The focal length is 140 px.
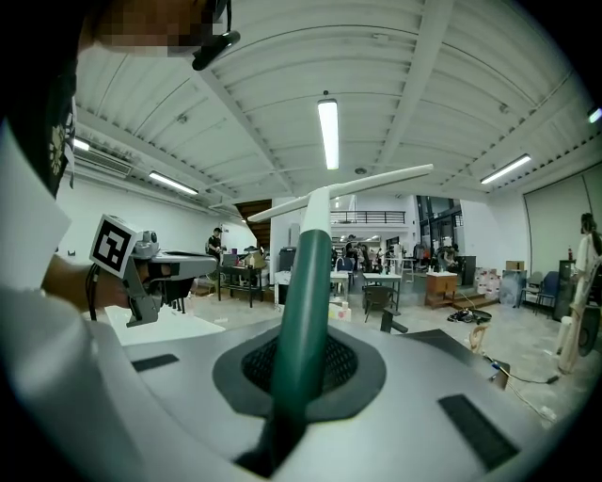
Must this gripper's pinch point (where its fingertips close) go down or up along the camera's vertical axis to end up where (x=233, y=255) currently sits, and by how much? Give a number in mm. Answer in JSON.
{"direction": "down", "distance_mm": 284}

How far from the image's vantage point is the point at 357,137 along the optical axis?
1.723 metres

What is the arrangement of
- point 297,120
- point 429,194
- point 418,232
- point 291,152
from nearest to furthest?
point 297,120
point 291,152
point 429,194
point 418,232

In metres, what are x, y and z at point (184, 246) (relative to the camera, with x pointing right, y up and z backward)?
(-3.663, -0.093, -3.649)

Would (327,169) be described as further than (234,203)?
No

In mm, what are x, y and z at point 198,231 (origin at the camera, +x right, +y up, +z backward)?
(-3500, 404, -4134)

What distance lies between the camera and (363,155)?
6.983 feet

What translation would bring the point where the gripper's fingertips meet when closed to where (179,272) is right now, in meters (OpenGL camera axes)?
(-0.175, 0.010, -0.061)

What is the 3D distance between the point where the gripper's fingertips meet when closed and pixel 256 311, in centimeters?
307.9

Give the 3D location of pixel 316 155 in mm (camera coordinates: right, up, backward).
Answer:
(226, 1519, -2241)

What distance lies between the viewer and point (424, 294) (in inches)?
103.55

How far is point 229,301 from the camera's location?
3044 millimetres

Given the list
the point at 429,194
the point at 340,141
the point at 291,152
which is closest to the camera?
the point at 340,141

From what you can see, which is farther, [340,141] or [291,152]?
[291,152]

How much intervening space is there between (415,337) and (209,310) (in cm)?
328.5

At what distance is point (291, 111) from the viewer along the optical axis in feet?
4.413

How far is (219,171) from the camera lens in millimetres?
2596

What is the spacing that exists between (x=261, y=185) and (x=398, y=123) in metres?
3.101

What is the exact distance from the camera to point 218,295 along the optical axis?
9.971 ft

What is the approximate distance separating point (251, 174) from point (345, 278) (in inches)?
107.25

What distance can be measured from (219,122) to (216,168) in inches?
50.07

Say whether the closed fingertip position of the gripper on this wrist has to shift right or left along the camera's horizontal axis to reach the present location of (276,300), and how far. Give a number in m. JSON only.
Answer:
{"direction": "left", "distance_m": 0.560}

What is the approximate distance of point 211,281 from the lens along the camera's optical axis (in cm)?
370.2

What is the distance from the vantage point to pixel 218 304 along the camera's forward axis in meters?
2.806

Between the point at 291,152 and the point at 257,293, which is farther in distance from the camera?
the point at 257,293

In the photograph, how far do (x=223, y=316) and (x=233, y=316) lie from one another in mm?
197

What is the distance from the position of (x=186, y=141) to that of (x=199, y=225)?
10.563 feet
